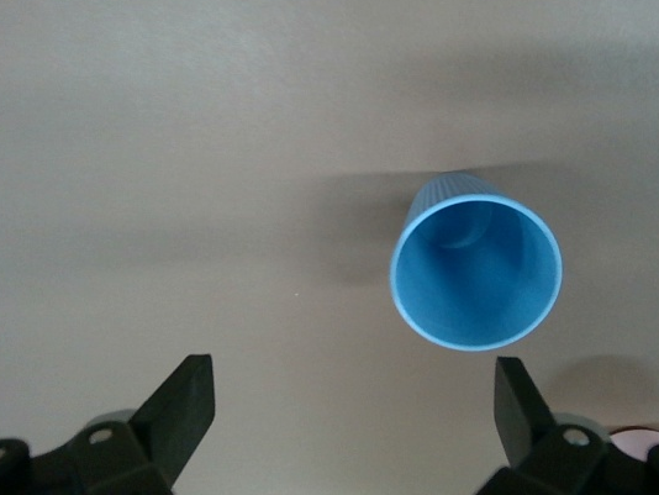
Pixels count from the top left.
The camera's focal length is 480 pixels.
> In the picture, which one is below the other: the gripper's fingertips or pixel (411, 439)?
Pixel (411, 439).
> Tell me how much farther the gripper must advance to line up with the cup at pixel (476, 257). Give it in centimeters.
15.7 centimeters.
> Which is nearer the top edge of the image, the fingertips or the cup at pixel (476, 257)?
The cup at pixel (476, 257).
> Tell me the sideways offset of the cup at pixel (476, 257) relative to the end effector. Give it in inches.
Right: 2.8 inches.
